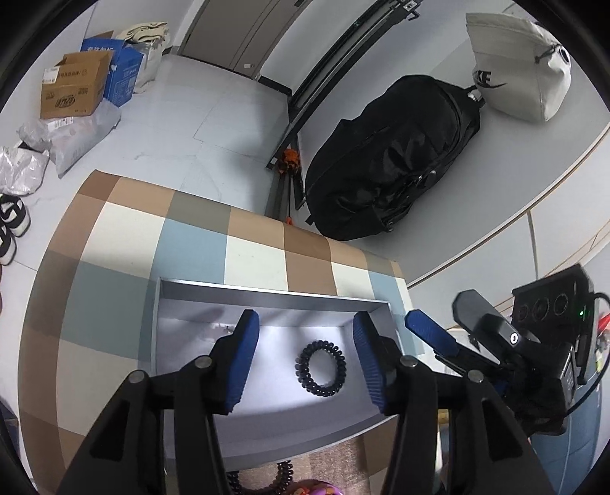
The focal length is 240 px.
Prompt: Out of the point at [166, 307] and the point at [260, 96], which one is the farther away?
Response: The point at [260, 96].

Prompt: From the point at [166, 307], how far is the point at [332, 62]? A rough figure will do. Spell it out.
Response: Two hundred three centimetres.

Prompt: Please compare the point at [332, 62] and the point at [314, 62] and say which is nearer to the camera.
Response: The point at [332, 62].

